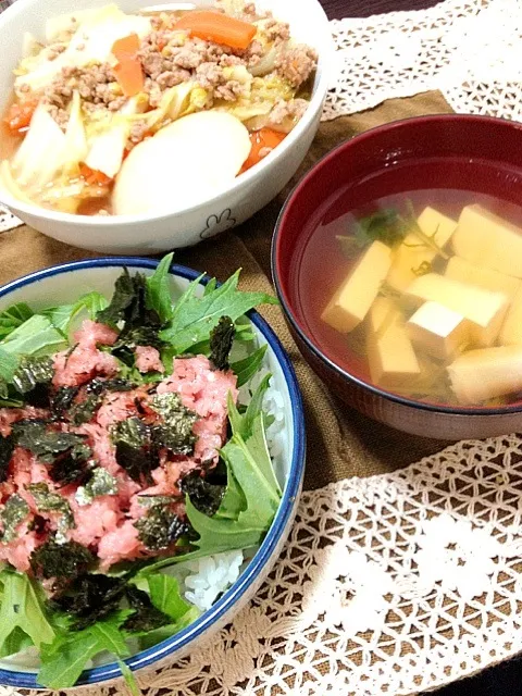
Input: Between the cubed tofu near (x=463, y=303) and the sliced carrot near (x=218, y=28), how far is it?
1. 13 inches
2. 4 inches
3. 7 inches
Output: 3
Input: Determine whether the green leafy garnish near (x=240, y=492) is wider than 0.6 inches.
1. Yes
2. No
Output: 1
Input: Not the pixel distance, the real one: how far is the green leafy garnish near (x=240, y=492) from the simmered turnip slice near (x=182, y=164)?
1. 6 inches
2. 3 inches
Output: 1
